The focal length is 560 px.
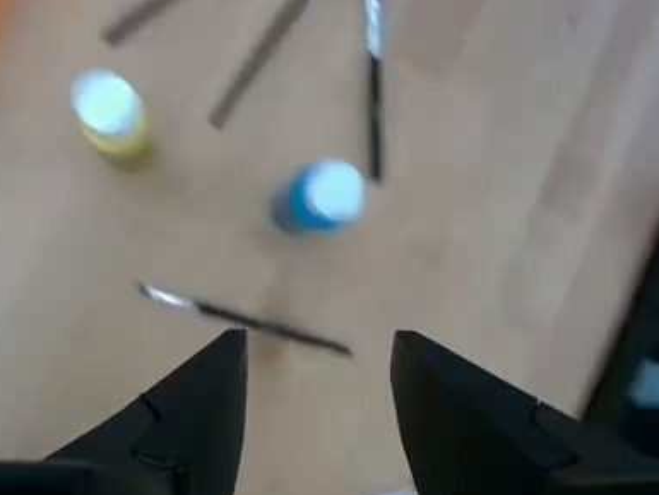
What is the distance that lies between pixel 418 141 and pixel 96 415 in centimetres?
27.2

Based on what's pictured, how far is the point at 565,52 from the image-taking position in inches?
16.14

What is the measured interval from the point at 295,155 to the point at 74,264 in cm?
15.5

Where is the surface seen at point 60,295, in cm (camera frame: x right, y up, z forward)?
(-16.4, -2.9, 32.1)

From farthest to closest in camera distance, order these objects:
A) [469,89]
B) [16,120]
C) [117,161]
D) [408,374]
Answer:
1. [469,89]
2. [16,120]
3. [117,161]
4. [408,374]

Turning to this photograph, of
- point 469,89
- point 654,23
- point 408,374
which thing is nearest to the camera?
point 408,374

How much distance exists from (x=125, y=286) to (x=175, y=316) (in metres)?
0.04

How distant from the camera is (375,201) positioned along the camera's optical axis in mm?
372

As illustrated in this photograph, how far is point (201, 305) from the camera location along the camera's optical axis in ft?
1.12

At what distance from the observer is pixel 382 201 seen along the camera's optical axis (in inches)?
14.68

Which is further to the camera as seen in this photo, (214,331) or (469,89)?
(469,89)

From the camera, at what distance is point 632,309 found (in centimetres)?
41.8

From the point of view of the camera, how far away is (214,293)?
1.129 feet

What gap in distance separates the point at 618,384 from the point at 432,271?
158mm

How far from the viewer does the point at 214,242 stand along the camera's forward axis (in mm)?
345

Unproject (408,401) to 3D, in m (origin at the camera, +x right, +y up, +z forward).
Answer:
(0.013, -0.026, 0.096)

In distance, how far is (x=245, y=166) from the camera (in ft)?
1.15

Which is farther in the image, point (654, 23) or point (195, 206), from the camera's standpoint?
point (654, 23)

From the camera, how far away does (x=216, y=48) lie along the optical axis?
35.0 centimetres

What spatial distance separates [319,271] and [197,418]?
0.968 ft

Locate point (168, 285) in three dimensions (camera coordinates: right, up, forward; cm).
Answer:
(-10.1, -2.4, 33.7)

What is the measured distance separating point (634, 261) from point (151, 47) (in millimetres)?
363
